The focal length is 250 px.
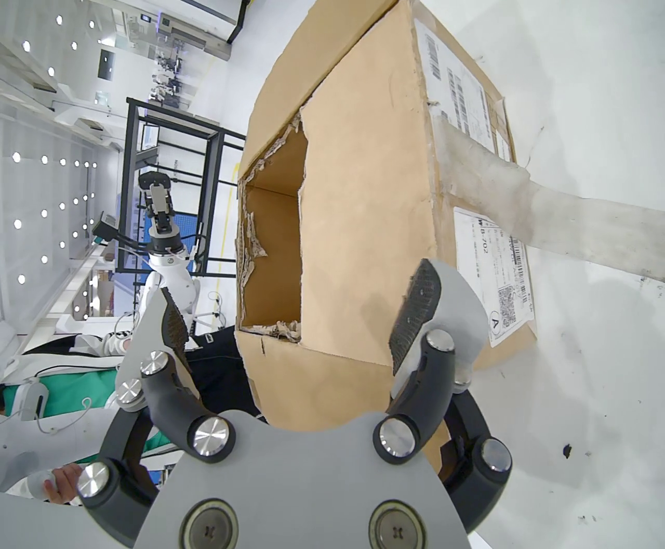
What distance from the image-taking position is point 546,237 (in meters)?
0.195

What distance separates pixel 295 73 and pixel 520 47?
0.224m

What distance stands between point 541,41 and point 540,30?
1.2cm

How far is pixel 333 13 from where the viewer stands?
0.193 metres

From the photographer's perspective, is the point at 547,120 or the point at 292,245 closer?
the point at 547,120

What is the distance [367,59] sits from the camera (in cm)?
16.3

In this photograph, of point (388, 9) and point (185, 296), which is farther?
point (185, 296)

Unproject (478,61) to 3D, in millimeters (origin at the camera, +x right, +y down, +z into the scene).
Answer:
(183, -225, 242)

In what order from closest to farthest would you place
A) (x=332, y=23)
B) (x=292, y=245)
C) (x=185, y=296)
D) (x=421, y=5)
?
(x=421, y=5)
(x=332, y=23)
(x=292, y=245)
(x=185, y=296)

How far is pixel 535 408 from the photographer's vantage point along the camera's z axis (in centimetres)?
19.5

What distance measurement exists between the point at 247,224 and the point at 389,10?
295 millimetres

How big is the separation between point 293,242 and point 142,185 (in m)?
0.349

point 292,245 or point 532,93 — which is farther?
point 292,245

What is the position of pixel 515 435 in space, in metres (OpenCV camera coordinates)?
(0.186, 0.149, 0.205)

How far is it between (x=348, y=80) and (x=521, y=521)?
40.0 cm

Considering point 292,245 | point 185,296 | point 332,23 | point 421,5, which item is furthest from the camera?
point 185,296

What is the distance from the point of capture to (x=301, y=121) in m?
0.254

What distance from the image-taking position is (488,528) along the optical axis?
213mm

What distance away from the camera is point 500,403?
21.8cm

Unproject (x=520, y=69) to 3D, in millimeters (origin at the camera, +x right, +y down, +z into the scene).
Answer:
(202, -192, 208)

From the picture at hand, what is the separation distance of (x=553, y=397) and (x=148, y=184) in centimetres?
68.6

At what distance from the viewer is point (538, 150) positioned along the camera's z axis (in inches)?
7.85

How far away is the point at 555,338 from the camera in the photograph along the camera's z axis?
0.614 ft
